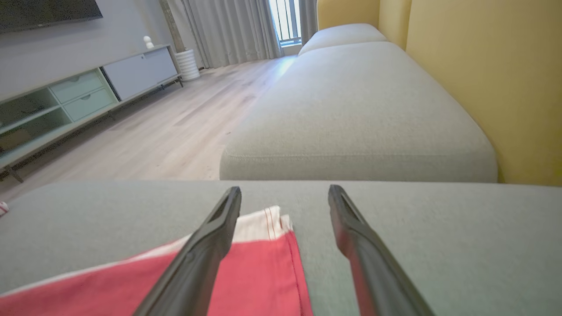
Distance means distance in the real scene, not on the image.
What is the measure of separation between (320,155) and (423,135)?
18.9cm

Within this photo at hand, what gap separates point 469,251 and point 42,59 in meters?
2.867

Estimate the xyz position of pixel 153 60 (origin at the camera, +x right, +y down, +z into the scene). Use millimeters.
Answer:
(-1399, -1257, 2327)

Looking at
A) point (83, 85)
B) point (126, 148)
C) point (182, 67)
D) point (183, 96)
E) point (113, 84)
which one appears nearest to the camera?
point (126, 148)

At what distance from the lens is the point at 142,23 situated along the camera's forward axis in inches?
101.05

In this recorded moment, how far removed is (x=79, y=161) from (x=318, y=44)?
1.846 m

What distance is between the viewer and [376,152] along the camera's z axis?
39.3 cm

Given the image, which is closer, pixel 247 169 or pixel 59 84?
pixel 247 169

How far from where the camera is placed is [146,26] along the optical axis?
2.621m

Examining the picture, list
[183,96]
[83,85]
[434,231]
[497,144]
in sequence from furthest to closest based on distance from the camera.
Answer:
[183,96], [83,85], [497,144], [434,231]

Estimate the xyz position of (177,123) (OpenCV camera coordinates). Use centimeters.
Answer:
(-84.4, -42.4, 174.7)

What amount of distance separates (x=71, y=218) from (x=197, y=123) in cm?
145.5

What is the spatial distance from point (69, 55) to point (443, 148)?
114.36 inches

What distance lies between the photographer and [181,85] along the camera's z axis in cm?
279.6

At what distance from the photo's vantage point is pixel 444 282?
0.164 metres

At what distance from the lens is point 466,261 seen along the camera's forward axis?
0.573ft

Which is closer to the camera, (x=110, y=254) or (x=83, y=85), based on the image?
(x=110, y=254)

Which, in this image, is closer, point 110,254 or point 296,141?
point 110,254

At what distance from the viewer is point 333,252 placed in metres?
0.200

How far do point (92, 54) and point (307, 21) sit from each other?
2577 millimetres

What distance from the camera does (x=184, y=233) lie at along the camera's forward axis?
25.0 centimetres

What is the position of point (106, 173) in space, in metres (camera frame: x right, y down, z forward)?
(-1.045, -0.010, 1.266)

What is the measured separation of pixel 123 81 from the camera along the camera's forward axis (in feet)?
6.593
